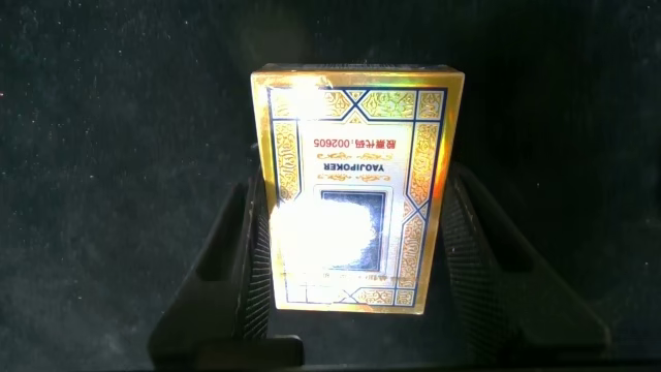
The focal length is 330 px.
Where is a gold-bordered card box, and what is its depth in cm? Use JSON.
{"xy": [356, 120], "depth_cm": 9.4}
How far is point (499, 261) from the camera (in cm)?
7.7
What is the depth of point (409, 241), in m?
0.11
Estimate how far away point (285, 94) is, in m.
0.09
